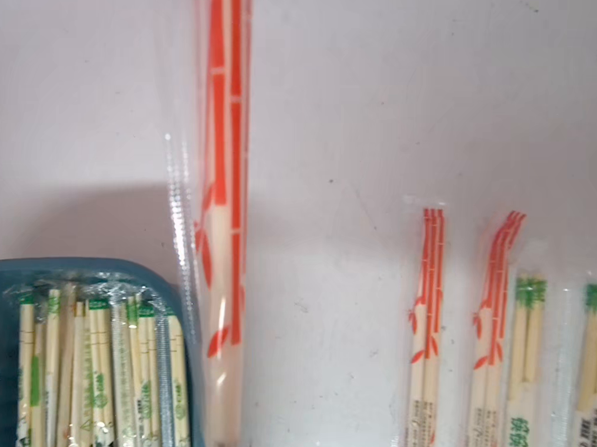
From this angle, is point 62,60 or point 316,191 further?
point 62,60

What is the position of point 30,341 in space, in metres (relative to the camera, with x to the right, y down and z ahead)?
(-0.159, 0.065, 0.207)

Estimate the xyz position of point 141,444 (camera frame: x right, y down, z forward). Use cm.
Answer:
(-9.1, 12.0, 20.7)

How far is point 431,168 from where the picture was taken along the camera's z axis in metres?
0.223

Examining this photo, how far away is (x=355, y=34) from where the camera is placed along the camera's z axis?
0.240 m

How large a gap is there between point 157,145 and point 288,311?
128 millimetres

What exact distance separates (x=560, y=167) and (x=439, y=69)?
0.241 ft

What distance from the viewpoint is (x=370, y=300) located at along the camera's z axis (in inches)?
8.45

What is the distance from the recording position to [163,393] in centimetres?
21.0

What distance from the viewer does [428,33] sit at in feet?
0.771

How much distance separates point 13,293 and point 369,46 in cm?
24.2

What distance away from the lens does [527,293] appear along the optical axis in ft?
0.677

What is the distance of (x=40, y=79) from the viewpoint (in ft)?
0.875

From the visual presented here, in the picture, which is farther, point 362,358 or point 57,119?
point 57,119

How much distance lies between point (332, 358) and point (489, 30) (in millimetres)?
176

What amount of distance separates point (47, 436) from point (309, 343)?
161 mm

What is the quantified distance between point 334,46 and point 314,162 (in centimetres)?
6.2

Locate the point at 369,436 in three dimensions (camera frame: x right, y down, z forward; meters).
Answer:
(0.035, 0.103, 0.204)

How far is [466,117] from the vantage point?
0.225 m

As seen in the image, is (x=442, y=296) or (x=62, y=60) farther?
(x=62, y=60)

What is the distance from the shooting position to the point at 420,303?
207 millimetres
